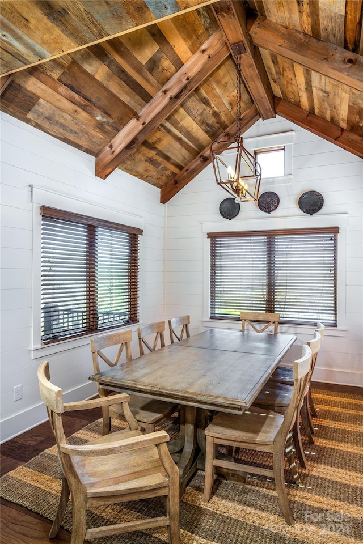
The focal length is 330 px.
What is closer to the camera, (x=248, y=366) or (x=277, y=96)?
(x=248, y=366)

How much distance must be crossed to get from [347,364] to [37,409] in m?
3.73

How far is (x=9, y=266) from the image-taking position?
2.83m

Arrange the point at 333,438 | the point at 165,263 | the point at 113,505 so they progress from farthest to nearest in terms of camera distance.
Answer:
the point at 165,263 → the point at 333,438 → the point at 113,505

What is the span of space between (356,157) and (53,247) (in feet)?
12.7

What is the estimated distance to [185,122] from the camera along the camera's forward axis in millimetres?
4234

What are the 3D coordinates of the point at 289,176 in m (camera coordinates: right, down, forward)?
(1.51, -1.34, 4.58)

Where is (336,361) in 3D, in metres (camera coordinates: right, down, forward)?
(2.05, 1.19, 4.32)

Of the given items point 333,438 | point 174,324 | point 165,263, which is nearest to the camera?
point 333,438

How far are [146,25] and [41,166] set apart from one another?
166cm

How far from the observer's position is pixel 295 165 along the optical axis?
4.57 m

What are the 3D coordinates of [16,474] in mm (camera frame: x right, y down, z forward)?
(-1162, 1426, 2311)

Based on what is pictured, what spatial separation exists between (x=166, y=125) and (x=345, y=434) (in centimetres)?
389

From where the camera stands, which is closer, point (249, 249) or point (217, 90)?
point (217, 90)

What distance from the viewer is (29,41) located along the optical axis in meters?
2.27

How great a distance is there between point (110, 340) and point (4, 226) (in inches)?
52.2

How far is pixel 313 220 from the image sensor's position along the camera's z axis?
14.6 feet

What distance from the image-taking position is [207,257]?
16.9ft

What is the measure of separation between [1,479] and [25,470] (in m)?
0.15

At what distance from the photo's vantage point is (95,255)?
3930 mm

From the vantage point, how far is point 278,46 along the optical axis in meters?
2.96

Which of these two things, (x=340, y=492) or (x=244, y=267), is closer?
(x=340, y=492)

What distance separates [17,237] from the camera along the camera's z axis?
2906 mm
